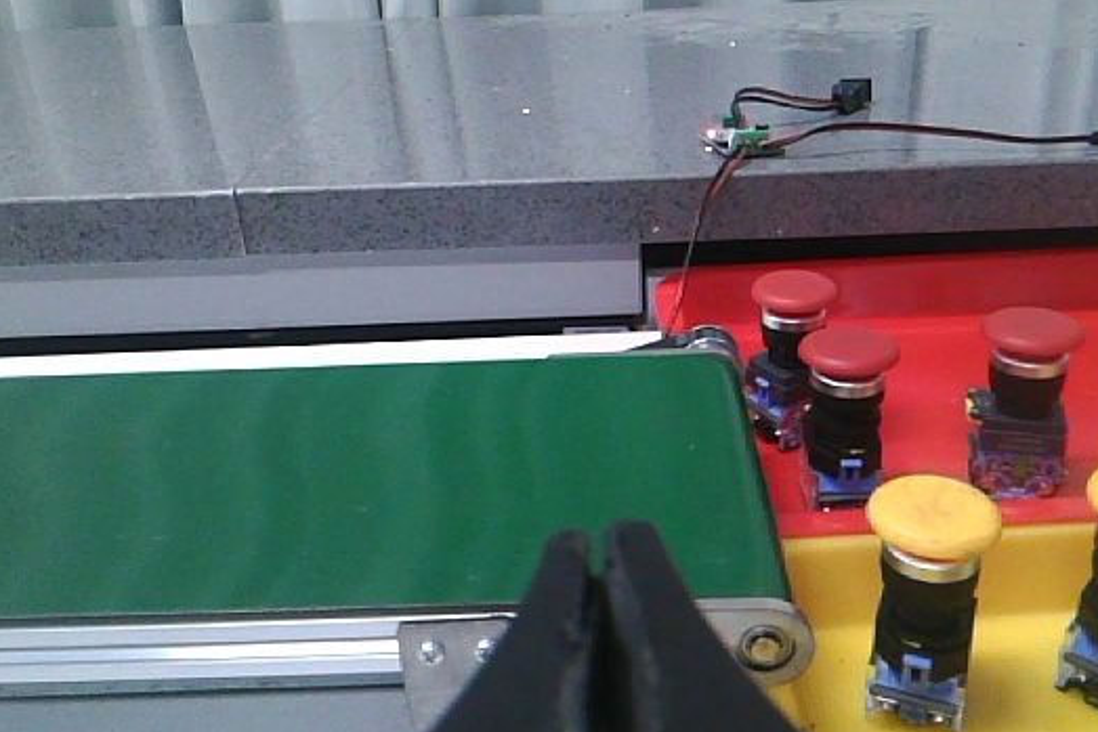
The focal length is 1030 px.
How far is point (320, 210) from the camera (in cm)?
56.5
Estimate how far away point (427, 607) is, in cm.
29.3
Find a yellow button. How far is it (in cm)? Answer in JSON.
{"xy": [926, 517], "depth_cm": 30.5}
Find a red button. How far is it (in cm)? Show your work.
Position in the image: (838, 351)
Edge pixels: (800, 352), (897, 352)
Size in the image = 897 - 800 = 97 px
True size ≈ 3.6 cm
Distance = focal length · true size / size in the image = 1030 · 3.6 / 97 = 38.2 cm
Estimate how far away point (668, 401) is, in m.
0.389
